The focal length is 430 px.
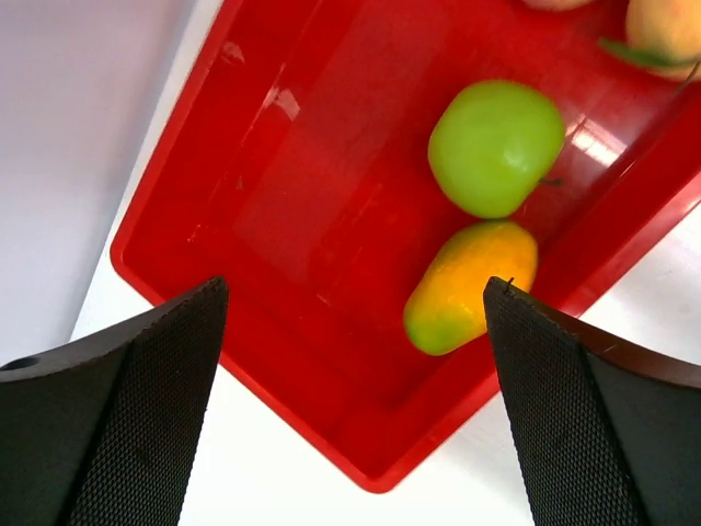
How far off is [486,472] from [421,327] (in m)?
0.165

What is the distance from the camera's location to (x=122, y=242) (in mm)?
337

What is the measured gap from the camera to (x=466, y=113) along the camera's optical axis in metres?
0.246

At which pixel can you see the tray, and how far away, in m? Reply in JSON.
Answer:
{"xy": [297, 186], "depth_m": 0.355}

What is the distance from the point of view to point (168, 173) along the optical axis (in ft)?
1.046

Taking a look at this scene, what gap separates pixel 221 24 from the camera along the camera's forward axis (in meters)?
0.274

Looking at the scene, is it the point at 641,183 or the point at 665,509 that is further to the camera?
the point at 641,183

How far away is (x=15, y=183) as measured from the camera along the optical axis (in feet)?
1.032

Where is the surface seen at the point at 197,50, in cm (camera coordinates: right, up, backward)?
(-13.3, 18.0, -35.7)

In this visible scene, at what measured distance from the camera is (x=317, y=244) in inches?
14.23

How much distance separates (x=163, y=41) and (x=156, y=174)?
12.3 cm

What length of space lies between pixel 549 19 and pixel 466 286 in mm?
185

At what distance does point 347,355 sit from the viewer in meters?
0.377

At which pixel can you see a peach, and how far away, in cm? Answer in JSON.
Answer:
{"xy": [667, 26], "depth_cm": 21.2}

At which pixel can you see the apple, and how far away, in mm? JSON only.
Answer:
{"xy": [495, 146], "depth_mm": 239}

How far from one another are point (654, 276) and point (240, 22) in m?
0.327

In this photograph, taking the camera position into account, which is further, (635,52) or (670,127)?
(670,127)

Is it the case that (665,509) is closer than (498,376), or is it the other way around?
(665,509)

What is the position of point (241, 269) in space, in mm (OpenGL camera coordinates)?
(-103, -3, -388)

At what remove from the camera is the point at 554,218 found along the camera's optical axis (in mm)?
302
